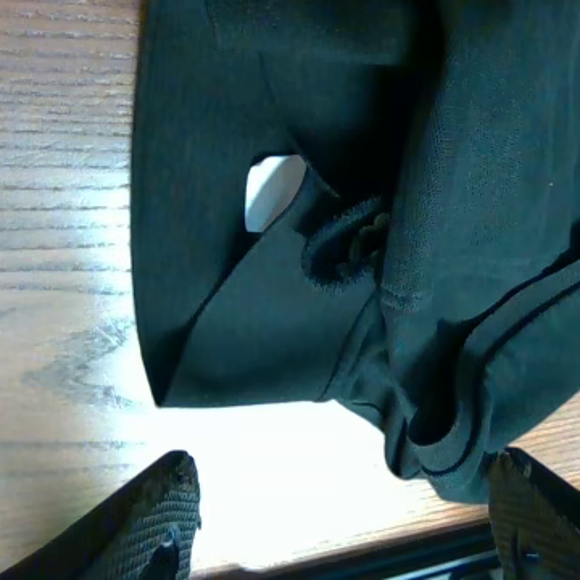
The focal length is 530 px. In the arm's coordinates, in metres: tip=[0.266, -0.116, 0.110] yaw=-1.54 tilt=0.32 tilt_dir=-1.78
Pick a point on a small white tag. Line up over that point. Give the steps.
Small white tag: pixel (274, 174)
Going straight down, the gripper lands at: (247, 225)
Offset right in the picture: about 0.012 m
Offset up in the picture: about 0.019 m
Picture right, in the arm's axes = (cos(yaw), sin(yaw)) = (cos(-1.54), sin(-1.54)) = (0.031, -1.000)
Picture up, in the arm's axes = (-sin(yaw), cos(yaw)) = (1.000, 0.031)
Move = offset right * picture right + offset up * picture up = 0.012 * (0.031, -1.000) + 0.019 * (1.000, 0.031) = (0.019, -0.011) m
New position = tip + move = (0.266, -0.116) + (0.019, -0.011) = (0.285, -0.127) m
Distance to move = sqrt(0.019^2 + (-0.011)^2) = 0.022 m
Already lined up (within 0.02 m)? 0.022 >= 0.02, so no
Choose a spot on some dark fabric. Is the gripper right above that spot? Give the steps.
Dark fabric: pixel (579, 186)
Going straight down, the gripper lands at: (247, 225)
Offset right in the picture: about 0.142 m
Offset up in the picture: about 0.004 m
Picture right, in the arm's axes = (cos(yaw), sin(yaw)) = (cos(-1.54), sin(-1.54)) = (0.031, -1.000)
Picture up, in the arm's axes = (-sin(yaw), cos(yaw)) = (1.000, 0.031)
Move = offset right * picture right + offset up * picture up = 0.142 * (0.031, -1.000) + 0.004 * (1.000, 0.031) = (0.008, -0.142) m
New position = tip + move = (0.266, -0.116) + (0.008, -0.142) = (0.274, -0.258) m
Distance to move = sqrt(0.008^2 + (-0.142)^2) = 0.142 m
Lined up (within 0.02 m)? 0.142 >= 0.02, so no
